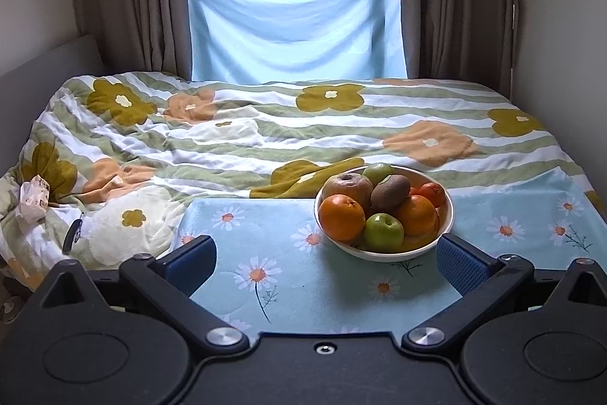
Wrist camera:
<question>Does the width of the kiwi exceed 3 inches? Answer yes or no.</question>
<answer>no</answer>
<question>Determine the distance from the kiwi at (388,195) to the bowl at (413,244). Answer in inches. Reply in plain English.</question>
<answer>It's about 3.0 inches.</answer>
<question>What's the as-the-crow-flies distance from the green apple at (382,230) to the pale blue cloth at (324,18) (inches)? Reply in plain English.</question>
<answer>Looks like 58.1 inches.</answer>
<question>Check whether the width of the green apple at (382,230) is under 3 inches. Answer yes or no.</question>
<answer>yes</answer>
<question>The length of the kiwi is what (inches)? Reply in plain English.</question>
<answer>Somewhere around 2.6 inches.</answer>
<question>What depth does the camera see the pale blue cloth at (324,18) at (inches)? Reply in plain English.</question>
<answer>I'd estimate 64.9 inches.</answer>
